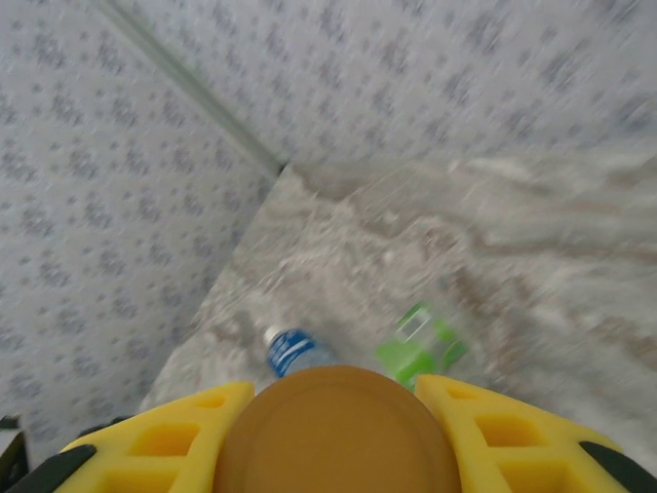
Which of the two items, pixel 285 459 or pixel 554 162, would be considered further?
pixel 554 162

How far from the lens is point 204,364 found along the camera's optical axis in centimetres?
66.0

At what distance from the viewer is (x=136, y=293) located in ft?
2.436

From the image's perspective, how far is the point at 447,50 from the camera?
17.56 inches

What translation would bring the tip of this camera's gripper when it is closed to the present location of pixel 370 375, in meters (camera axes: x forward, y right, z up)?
(-0.014, 0.007, 0.010)

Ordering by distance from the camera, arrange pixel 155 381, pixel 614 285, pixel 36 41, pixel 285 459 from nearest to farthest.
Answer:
pixel 285 459
pixel 614 285
pixel 36 41
pixel 155 381

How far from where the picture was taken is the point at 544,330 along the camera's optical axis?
0.380 meters

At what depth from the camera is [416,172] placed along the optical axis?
60.5cm

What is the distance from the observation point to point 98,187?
2.224 feet

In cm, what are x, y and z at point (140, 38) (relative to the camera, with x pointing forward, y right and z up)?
(68.0, -32.5, 35.7)

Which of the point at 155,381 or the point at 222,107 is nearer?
the point at 155,381

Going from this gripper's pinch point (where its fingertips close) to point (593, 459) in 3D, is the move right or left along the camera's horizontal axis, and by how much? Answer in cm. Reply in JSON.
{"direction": "right", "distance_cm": 3.7}

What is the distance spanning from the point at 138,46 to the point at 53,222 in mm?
332

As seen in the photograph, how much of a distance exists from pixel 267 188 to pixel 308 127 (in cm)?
23.3

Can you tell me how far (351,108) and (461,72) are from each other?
195mm

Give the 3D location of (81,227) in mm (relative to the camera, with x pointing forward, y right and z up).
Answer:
(668, -417, 33)

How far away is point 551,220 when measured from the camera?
1.426 ft

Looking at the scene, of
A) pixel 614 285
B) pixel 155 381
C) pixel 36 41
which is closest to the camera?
pixel 614 285

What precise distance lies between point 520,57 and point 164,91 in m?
0.604

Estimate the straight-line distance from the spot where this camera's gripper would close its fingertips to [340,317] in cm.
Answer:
45.1

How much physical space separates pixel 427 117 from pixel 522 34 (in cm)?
17.5

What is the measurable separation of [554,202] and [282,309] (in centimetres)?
39.5

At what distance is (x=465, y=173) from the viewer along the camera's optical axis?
54.5 cm

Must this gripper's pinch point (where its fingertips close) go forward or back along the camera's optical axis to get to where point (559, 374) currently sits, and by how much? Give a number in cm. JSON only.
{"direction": "forward", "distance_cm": 25.9}

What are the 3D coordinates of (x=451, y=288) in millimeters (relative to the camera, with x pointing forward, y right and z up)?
(464, 140, -48)

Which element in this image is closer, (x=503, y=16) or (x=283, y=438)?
(x=283, y=438)

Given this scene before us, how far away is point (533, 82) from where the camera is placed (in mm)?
430
